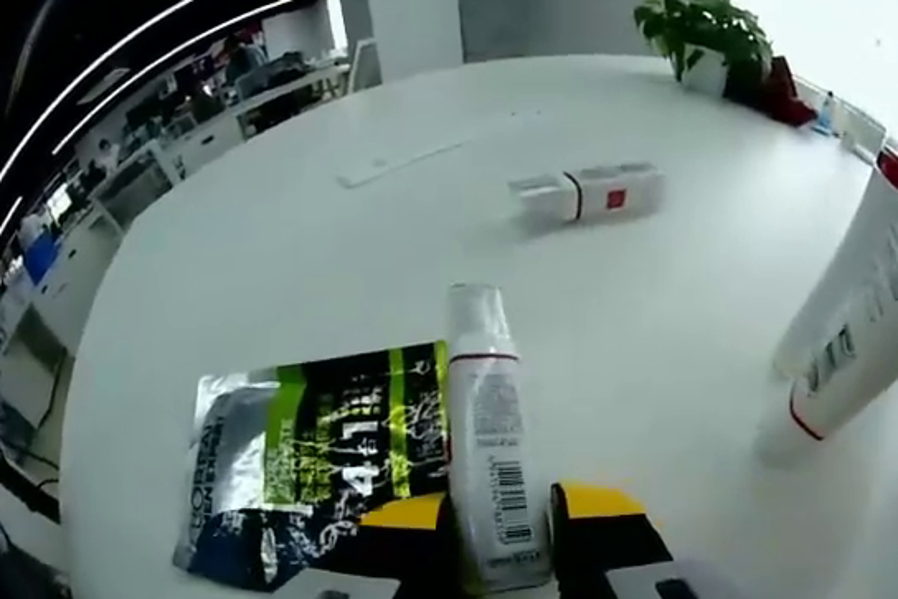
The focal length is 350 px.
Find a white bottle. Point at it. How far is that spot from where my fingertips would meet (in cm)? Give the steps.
Where the fingertips would meet: at (488, 461), depth ≈ 12.4 cm
White bottle: at (500, 509), depth ≈ 9.3 cm
Ahead = object depth - fingertip depth = 9.3 - 12.4 = -3.1 cm
Right of the fingertips ≈ 0.4 cm
Down from the fingertips ≈ 0.3 cm
Distance = √(ahead² + right² + down²) = √((-3.1)² + 0.4² + 0.3²) = 3.1 cm
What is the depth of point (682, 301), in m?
0.18
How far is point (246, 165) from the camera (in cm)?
43.6
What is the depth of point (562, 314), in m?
0.18
